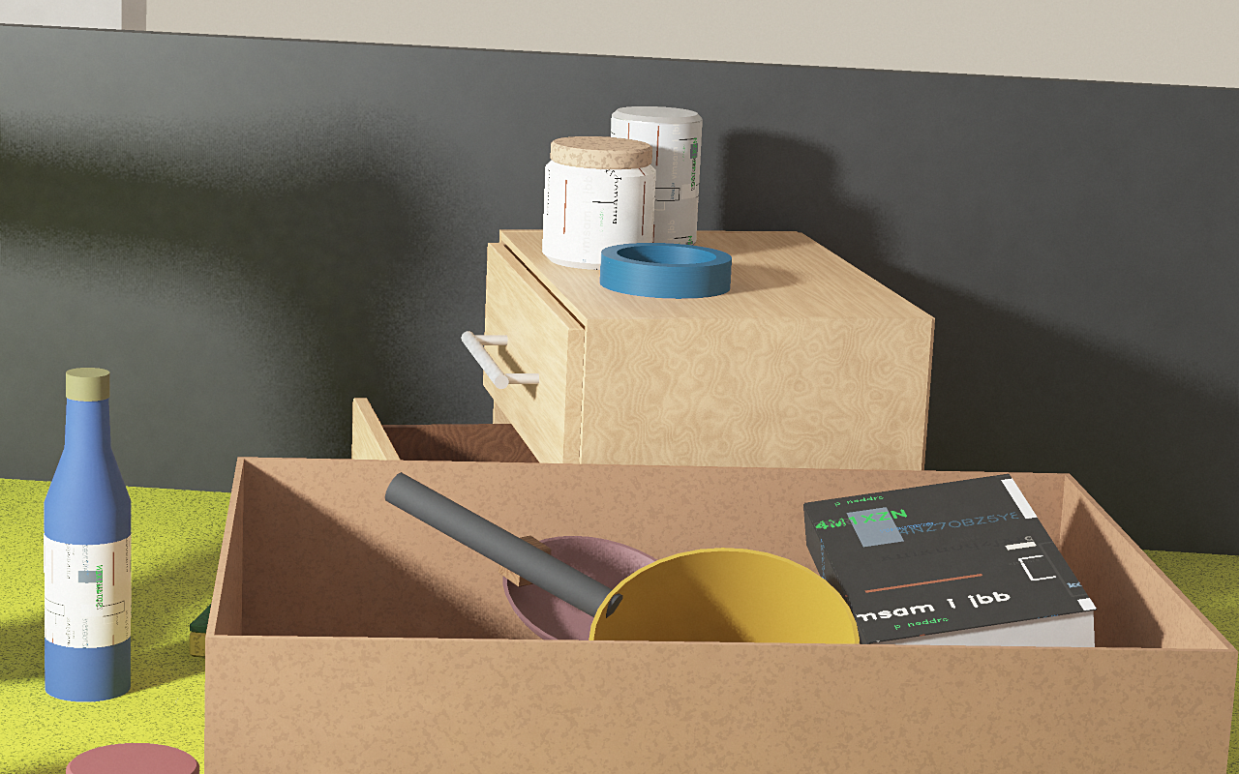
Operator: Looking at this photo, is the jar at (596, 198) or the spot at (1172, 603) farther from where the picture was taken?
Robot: the jar at (596, 198)
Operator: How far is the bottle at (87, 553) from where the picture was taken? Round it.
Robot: 1.9 m
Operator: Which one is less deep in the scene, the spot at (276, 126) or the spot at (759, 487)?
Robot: the spot at (759, 487)
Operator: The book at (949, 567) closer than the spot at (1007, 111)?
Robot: yes
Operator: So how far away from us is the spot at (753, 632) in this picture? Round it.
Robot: 1.8 m
